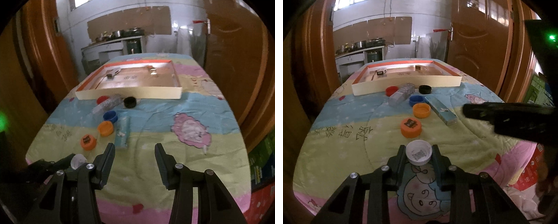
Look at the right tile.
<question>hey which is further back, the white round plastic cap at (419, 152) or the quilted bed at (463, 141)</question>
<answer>My answer is the quilted bed.</answer>
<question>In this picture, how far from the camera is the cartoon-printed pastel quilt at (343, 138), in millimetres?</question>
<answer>Approximately 133 millimetres.</answer>
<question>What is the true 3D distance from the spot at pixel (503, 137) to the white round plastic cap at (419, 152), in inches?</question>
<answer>Best guess: 6.4 inches.</answer>
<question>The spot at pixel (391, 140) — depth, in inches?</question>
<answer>5.6 inches from the camera.</answer>
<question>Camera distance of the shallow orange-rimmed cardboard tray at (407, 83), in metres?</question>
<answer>Roughly 0.248 metres.</answer>
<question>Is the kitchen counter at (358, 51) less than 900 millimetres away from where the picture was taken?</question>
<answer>no</answer>
